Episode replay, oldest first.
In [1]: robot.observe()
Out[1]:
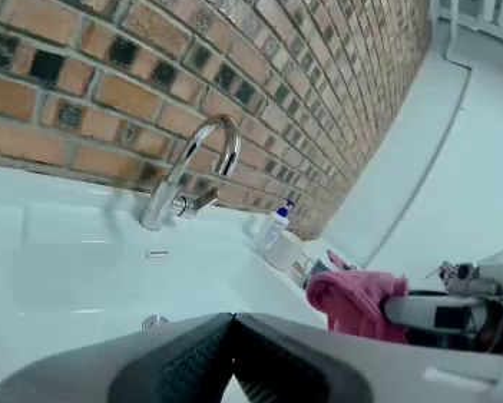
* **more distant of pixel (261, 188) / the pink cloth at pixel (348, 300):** pixel (261, 188)
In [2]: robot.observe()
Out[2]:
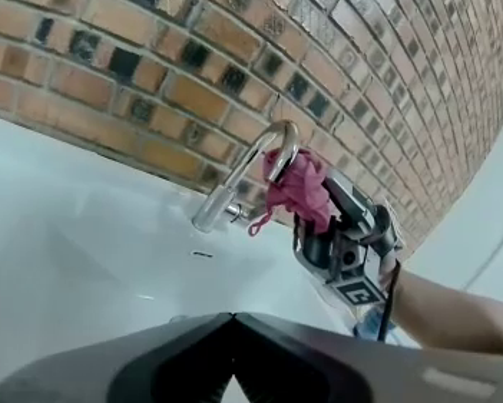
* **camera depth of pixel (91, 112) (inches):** 11.5
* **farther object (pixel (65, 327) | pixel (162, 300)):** pixel (162, 300)
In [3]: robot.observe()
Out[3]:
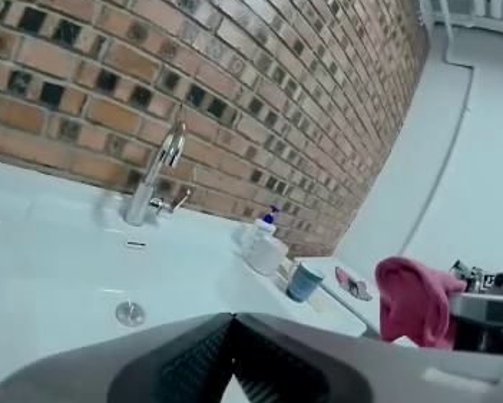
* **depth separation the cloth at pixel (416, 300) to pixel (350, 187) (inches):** 38.6
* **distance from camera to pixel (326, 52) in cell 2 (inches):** 14.8
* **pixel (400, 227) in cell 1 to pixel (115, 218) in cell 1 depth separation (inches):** 35.2
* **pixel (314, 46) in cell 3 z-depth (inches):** 24.2
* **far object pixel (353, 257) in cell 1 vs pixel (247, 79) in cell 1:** pixel (353, 257) in cell 1
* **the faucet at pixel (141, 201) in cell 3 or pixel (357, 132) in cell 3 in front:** faucet at pixel (141, 201) in cell 3
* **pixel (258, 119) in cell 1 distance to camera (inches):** 22.6
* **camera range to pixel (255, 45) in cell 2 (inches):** 13.0
